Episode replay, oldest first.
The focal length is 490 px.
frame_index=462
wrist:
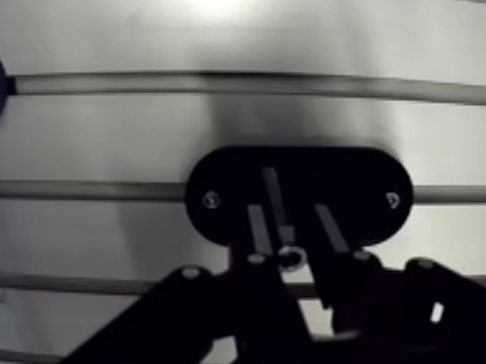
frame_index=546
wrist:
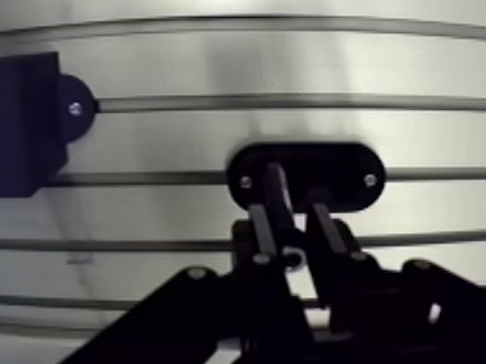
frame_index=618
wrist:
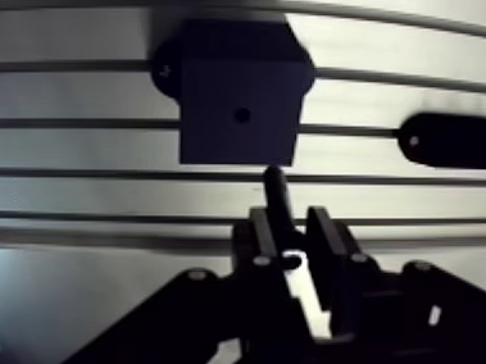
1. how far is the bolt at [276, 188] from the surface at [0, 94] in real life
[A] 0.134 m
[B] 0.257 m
[B] 0.257 m
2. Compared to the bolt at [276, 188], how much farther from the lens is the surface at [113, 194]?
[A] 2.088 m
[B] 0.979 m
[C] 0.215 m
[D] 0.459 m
[C] 0.215 m
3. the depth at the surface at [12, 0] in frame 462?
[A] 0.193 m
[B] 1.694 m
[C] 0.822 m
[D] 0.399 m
[A] 0.193 m
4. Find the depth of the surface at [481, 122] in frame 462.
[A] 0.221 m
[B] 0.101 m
[A] 0.221 m
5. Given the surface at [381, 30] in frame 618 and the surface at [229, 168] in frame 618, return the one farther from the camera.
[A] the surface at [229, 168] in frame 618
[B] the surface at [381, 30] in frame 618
[A] the surface at [229, 168] in frame 618
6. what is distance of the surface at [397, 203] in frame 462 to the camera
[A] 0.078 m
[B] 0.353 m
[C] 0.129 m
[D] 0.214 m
[D] 0.214 m
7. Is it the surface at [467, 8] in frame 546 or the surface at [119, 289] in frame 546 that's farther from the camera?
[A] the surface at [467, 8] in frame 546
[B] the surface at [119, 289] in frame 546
[B] the surface at [119, 289] in frame 546
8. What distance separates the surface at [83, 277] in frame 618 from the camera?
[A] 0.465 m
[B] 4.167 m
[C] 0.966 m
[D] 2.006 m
[A] 0.465 m
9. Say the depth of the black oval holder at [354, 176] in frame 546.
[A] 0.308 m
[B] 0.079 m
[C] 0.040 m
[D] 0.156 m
[A] 0.308 m
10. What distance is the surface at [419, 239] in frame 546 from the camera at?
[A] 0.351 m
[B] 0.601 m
[A] 0.351 m
